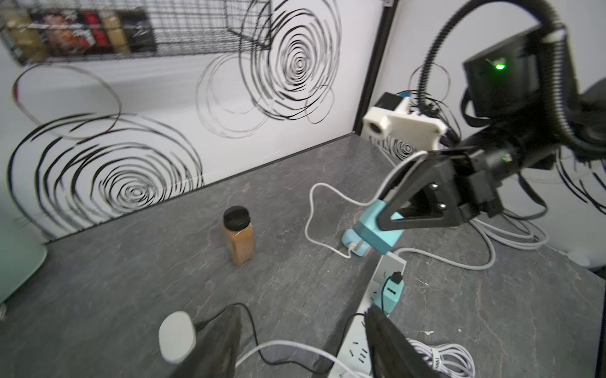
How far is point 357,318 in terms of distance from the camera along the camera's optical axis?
32.2 cm

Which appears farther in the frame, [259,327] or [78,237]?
[78,237]

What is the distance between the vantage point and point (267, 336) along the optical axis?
321mm

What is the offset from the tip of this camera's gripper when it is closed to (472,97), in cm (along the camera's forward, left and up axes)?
(12.1, -17.4, 14.0)

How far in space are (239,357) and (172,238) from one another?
0.251m

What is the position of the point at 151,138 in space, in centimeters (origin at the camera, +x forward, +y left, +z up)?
(45.7, 32.2, 10.7)

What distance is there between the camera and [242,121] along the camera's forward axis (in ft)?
1.848

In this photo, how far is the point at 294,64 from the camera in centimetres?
57.3

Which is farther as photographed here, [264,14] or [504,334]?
[264,14]

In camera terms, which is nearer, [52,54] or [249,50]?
[52,54]

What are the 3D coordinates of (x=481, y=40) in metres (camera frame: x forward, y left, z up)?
(0.519, -0.442, 0.347)

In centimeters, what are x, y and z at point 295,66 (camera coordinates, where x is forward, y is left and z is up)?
(57.8, 1.4, 31.8)

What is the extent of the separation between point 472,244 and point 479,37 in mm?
473

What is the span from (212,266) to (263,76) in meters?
0.433

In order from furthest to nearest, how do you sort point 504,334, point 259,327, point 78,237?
point 78,237 → point 504,334 → point 259,327

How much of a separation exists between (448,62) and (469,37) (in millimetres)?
62

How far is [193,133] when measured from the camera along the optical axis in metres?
0.504

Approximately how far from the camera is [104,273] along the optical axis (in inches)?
14.44

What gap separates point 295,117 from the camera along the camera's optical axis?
666mm

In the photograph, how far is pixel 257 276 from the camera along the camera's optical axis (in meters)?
0.388

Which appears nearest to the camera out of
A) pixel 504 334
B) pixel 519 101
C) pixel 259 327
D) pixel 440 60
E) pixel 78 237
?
pixel 519 101

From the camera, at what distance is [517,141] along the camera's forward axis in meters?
0.210

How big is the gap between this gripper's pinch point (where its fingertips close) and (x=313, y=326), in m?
0.285

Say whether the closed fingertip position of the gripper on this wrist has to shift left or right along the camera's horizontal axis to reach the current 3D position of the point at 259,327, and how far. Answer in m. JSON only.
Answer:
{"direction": "left", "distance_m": 0.064}

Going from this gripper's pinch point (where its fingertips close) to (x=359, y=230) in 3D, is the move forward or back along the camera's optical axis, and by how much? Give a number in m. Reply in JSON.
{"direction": "forward", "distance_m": 0.143}

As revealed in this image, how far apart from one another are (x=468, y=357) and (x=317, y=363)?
224mm

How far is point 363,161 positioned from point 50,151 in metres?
0.724
